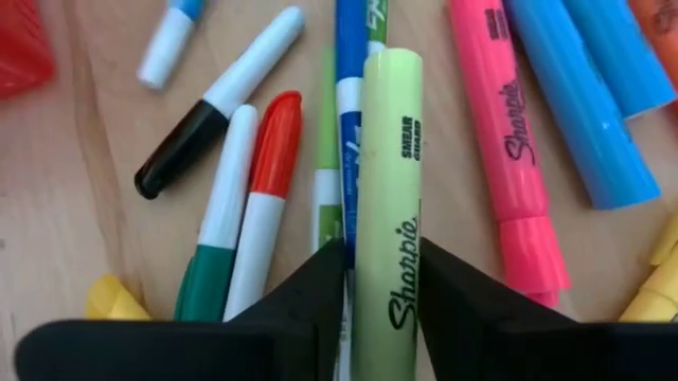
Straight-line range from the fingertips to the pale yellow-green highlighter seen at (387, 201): 3cm.
